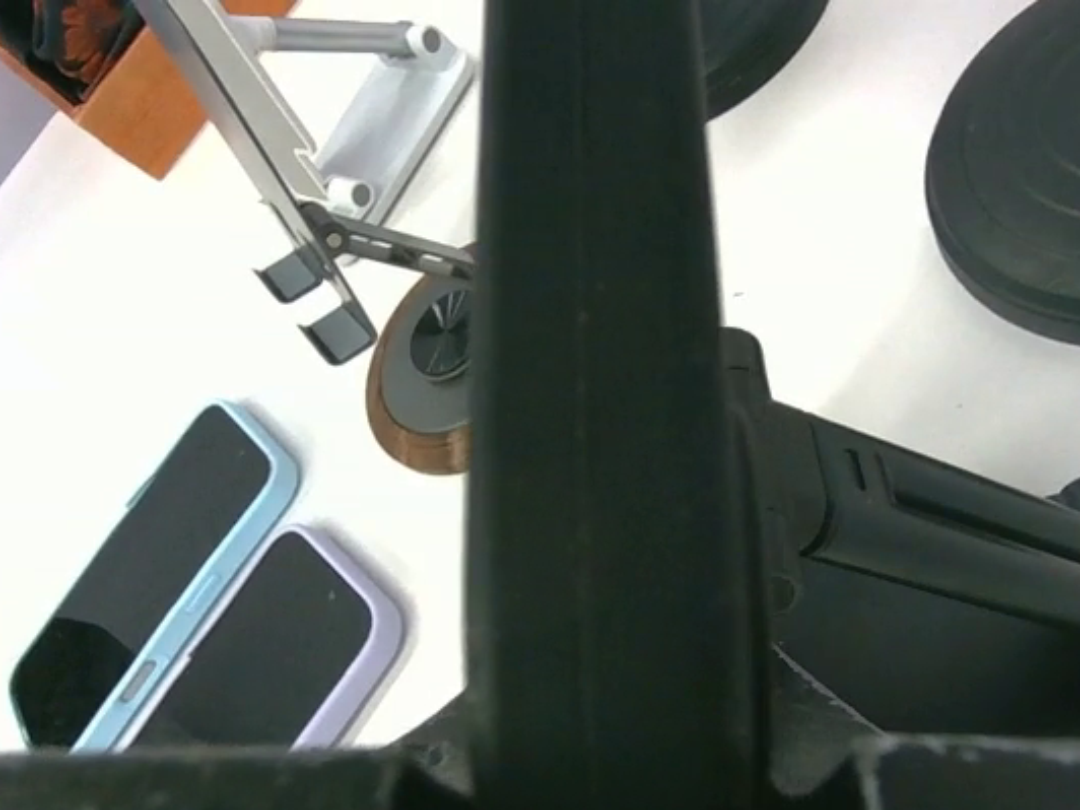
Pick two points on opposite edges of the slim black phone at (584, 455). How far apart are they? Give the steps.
Real span ≈ 2.0 cm
Opposite edges: (471, 455), (737, 455)
Span in pixels = 737 - 471 = 266 px
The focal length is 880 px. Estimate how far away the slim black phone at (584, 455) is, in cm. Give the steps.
Distance from the camera = focal length × real span / span in pixels = 880 × 2.0 / 266 = 6.6 cm
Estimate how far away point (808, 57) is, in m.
0.291
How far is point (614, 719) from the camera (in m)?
0.058
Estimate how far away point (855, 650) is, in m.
0.206
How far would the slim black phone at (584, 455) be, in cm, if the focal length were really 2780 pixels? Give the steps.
Distance from the camera = focal length × real span / span in pixels = 2780 × 2.0 / 266 = 20.9 cm
